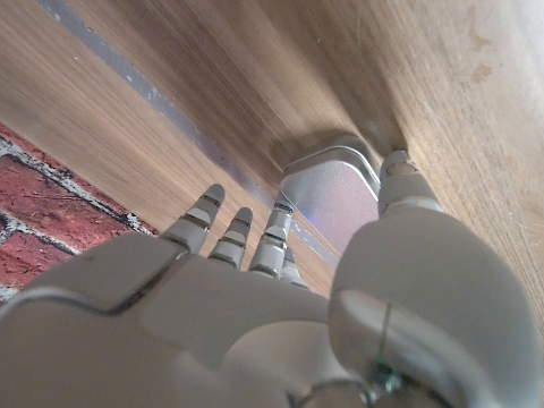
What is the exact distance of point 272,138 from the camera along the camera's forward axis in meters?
0.172

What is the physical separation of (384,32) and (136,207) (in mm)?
369

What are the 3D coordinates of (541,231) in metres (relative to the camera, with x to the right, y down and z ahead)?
(0.161, 0.015, 0.136)

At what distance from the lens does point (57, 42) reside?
0.189 meters

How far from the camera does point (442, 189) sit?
144mm

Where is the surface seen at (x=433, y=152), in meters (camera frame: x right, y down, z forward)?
(0.088, -0.026, 0.130)

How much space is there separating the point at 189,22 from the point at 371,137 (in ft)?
0.363

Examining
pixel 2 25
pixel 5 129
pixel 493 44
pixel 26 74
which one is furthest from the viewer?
pixel 5 129

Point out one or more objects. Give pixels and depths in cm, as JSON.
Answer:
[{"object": "hinged tin", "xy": [331, 197], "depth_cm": 15.6}]

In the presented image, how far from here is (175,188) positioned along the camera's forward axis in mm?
285

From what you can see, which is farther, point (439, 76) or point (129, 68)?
point (129, 68)

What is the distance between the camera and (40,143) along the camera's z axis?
1.107 ft

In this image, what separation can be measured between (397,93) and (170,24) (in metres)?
0.122

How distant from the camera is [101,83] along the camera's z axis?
0.203 meters

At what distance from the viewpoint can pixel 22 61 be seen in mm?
223

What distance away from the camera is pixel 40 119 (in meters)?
0.287

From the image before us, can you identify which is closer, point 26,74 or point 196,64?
point 196,64

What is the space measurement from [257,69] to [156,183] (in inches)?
7.81
